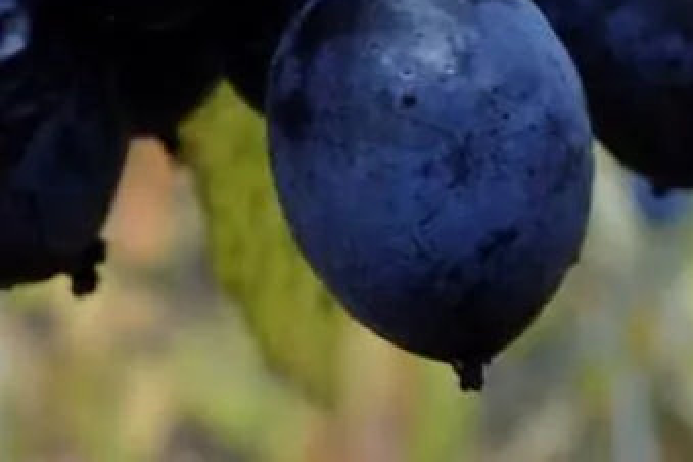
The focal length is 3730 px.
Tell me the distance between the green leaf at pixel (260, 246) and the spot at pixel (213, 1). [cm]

Around 2.9cm.

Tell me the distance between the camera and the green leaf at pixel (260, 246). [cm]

Around 13.3cm.

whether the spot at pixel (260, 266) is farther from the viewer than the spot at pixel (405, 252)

Yes.

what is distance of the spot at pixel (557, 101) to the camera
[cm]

Around 9.7cm.

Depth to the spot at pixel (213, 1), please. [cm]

Around 10.5cm.

